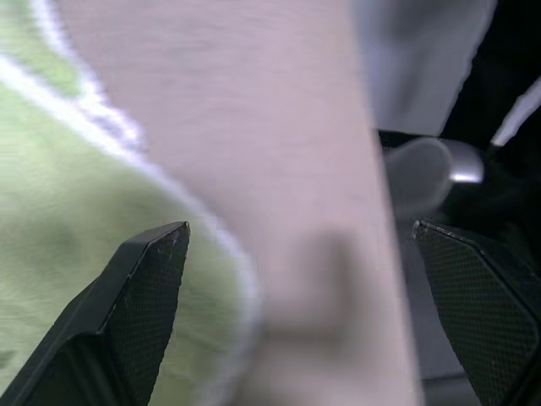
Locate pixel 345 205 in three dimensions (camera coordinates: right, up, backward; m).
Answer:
(0.033, -0.001, -0.148)

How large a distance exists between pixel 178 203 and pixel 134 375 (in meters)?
0.078

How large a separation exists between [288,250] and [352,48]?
154mm

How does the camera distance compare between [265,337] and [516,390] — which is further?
[265,337]

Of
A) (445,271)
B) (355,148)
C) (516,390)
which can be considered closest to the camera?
(516,390)

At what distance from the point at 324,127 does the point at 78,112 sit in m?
0.119

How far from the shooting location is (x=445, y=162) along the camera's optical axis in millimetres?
353

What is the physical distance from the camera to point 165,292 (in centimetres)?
8.2

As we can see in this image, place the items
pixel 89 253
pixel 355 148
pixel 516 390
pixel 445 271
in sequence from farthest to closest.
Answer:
pixel 355 148
pixel 89 253
pixel 445 271
pixel 516 390

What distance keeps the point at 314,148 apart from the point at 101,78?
0.115 meters

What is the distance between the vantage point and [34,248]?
11.6 cm

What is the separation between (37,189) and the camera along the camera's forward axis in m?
0.129

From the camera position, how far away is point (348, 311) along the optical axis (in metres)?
0.122

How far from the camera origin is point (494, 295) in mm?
67

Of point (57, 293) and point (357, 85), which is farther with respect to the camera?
point (357, 85)

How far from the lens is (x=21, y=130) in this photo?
0.144m

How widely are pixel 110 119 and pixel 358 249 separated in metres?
0.126

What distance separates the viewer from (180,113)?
0.537 ft

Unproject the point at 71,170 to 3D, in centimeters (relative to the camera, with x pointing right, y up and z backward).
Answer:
(-8.2, 1.4, -13.6)

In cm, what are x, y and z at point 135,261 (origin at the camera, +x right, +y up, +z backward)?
(-2.8, -1.2, -7.0)

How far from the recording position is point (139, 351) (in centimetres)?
6.8

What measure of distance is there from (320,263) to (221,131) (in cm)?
7.9

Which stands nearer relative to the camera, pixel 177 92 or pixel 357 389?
pixel 357 389
